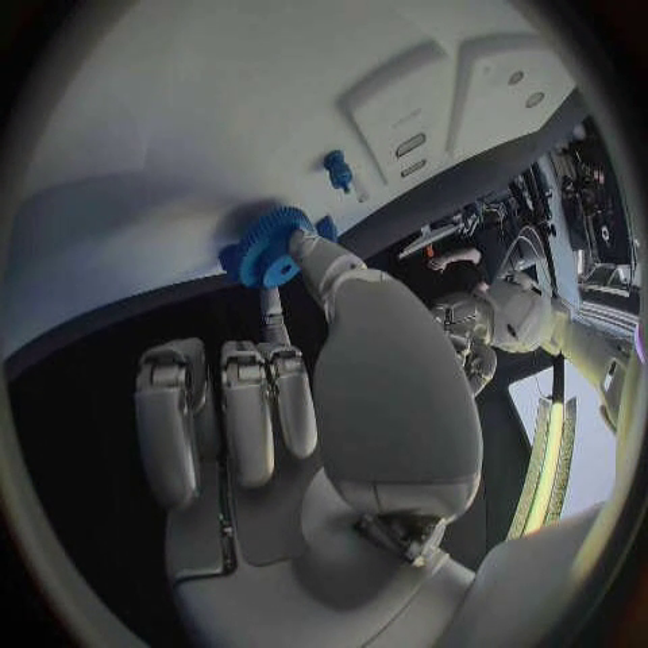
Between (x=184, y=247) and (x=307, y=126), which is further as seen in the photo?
(x=184, y=247)

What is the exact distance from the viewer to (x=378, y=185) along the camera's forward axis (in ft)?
0.501

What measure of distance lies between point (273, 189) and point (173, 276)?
99 millimetres

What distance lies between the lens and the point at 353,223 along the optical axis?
0.760 ft

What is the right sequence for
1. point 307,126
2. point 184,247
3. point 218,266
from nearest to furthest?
point 307,126, point 184,247, point 218,266

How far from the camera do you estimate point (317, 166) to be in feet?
0.328

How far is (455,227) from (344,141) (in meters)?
1.476

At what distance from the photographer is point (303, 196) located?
4.91 inches

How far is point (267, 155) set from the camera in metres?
0.074

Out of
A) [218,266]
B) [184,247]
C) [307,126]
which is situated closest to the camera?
[307,126]

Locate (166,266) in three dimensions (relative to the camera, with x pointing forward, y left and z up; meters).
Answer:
(0.104, 0.111, 0.034)

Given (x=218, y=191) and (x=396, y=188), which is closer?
(x=218, y=191)

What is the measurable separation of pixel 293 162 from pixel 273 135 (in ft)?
0.080

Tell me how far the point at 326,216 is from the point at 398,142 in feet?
0.318

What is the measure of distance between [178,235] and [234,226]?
0.128ft

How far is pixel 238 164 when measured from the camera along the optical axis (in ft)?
0.229

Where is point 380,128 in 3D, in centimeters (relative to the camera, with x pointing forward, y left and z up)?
(7.5, -3.4, 8.5)

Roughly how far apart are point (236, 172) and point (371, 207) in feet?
0.572

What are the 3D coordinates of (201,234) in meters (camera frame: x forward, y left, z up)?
(0.101, 0.077, 0.047)

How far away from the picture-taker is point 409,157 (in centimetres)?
10.9

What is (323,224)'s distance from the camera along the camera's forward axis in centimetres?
17.7

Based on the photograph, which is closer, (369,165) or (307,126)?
(307,126)

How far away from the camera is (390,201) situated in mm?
205
